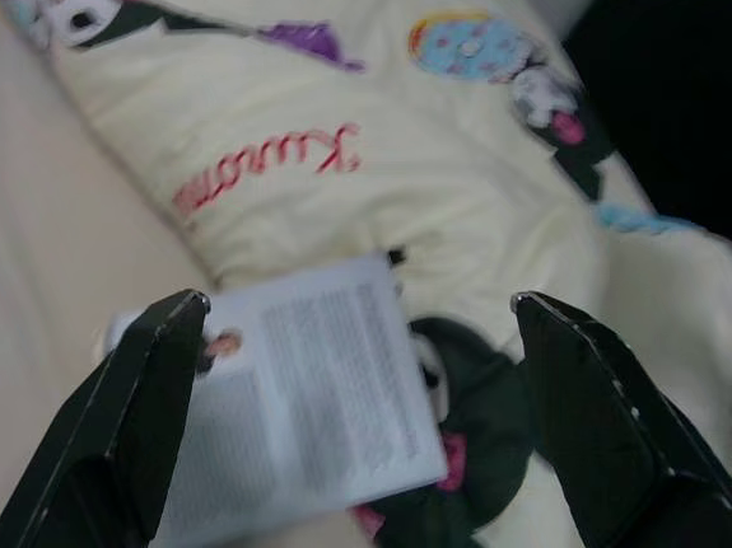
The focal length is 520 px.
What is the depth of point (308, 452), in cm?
31.5
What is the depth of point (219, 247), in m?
0.363
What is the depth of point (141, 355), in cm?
8.1
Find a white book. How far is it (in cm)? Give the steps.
Pixel: (308, 421)
Edge pixels: (240, 290), (303, 516)
Span in the image = √((303 - 240)² + (516 - 290)²) = 235 px
Actual span ≈ 14.4 cm
Distance = focal length × actual span / span in the image = 520 × 14.4 / 235 = 31.9 cm
